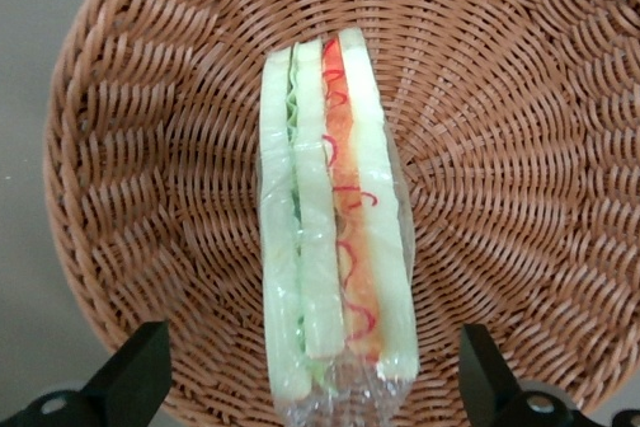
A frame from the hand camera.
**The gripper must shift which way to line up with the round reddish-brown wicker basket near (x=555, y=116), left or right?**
right

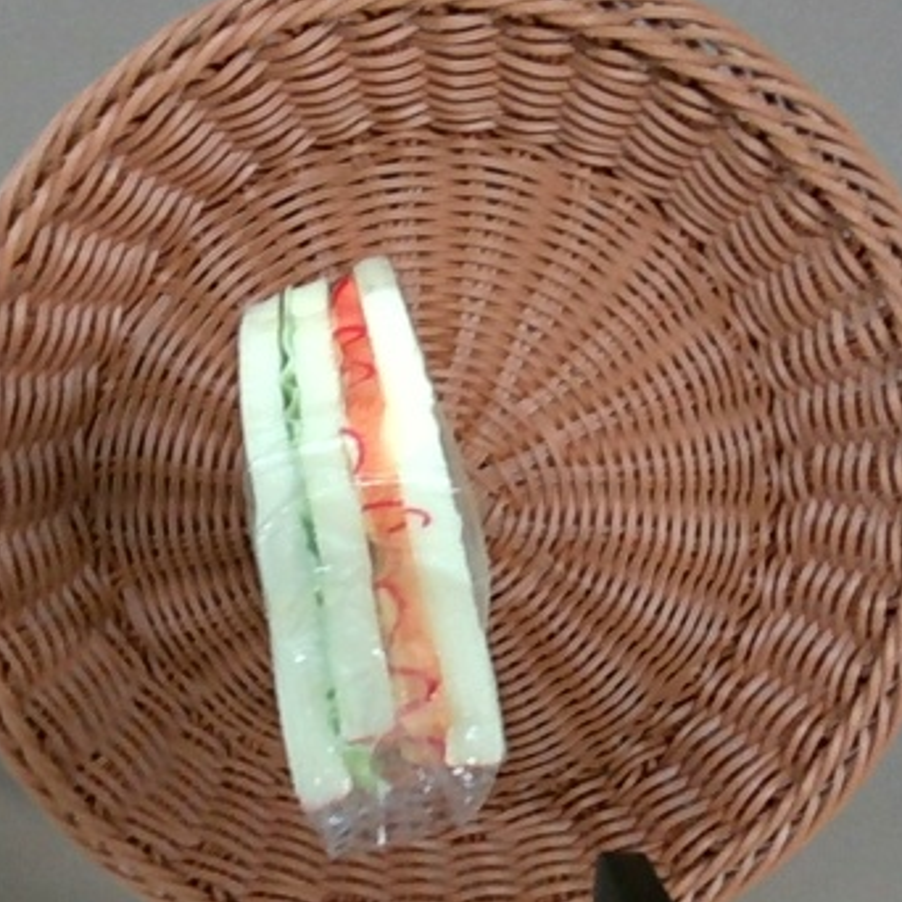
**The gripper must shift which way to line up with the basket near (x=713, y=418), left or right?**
right

